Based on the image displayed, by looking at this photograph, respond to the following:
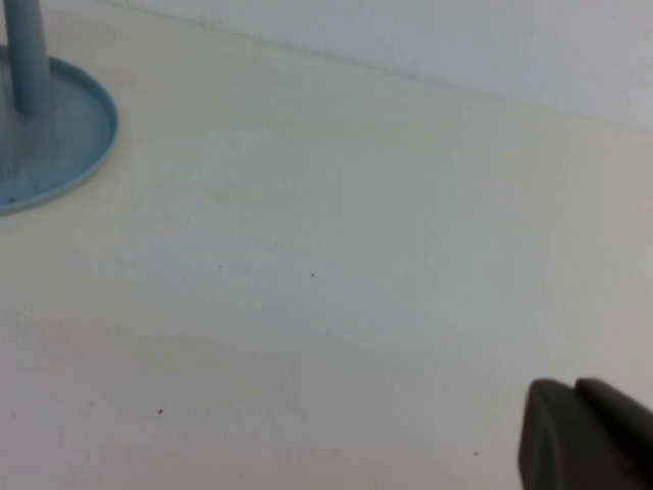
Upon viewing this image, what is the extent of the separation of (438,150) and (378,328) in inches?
7.41

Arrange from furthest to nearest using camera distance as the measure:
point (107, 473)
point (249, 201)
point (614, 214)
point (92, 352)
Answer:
point (614, 214), point (249, 201), point (92, 352), point (107, 473)

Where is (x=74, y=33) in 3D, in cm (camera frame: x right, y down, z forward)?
(-19.0, -17.1, 47.5)

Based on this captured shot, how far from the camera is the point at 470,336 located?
1.086 ft

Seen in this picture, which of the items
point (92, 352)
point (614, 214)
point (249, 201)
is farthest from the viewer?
point (614, 214)

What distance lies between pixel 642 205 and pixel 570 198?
0.190ft

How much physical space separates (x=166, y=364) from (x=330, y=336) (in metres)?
0.081

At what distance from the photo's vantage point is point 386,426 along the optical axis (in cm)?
28.1

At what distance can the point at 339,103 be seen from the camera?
48.1 cm

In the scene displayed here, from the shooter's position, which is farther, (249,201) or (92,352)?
(249,201)

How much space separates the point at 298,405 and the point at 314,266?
3.56 inches

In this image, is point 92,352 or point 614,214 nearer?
point 92,352

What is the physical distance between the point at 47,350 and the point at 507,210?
295 mm

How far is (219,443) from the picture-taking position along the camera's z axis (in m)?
0.259

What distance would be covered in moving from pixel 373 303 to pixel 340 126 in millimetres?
175

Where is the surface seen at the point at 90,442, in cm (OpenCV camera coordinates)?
(-9.3, 7.3, 24.8)

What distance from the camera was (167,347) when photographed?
288 mm

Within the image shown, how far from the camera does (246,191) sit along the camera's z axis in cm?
38.1

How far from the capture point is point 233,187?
382 millimetres

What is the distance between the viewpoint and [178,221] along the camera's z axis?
1.152 ft

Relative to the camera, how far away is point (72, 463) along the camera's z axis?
24.1cm

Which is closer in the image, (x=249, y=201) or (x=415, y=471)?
(x=415, y=471)

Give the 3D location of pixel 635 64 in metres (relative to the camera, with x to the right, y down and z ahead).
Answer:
(0.255, -0.159, 0.512)
